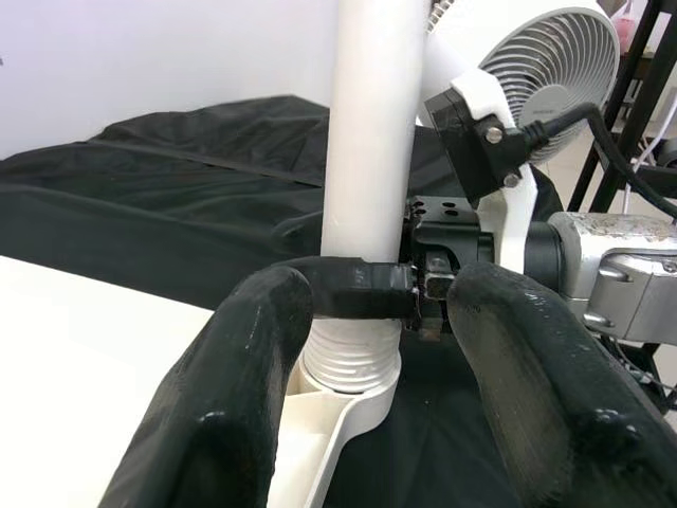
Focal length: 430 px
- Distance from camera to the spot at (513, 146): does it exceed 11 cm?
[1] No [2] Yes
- 2
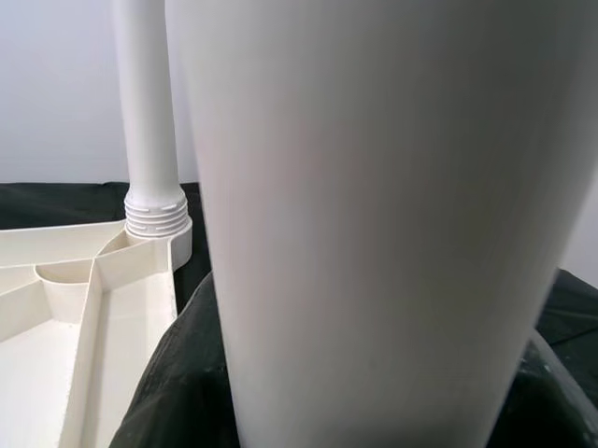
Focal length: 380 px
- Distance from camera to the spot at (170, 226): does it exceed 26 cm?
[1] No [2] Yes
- 2
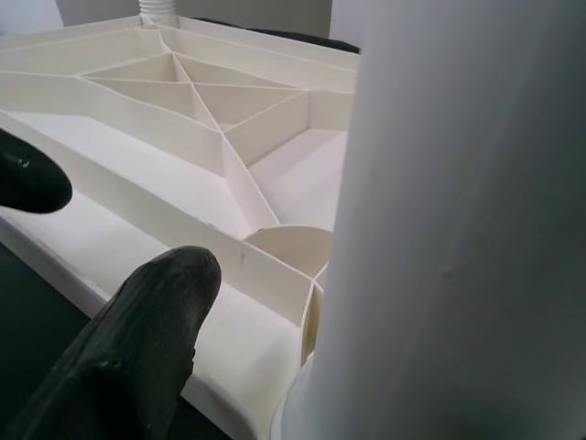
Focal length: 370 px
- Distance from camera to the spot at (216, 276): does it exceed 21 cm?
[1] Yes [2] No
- 2
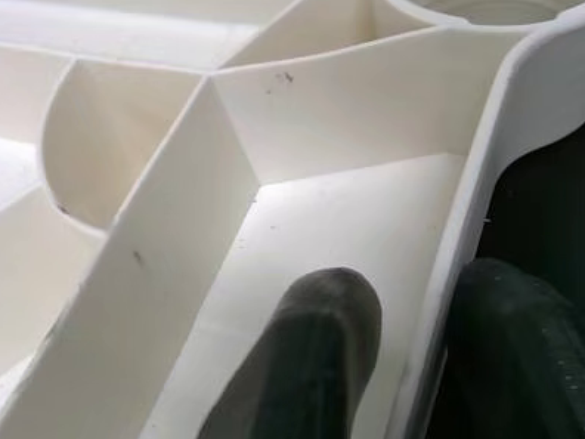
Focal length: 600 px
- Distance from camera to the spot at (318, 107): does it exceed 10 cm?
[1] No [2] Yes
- 2
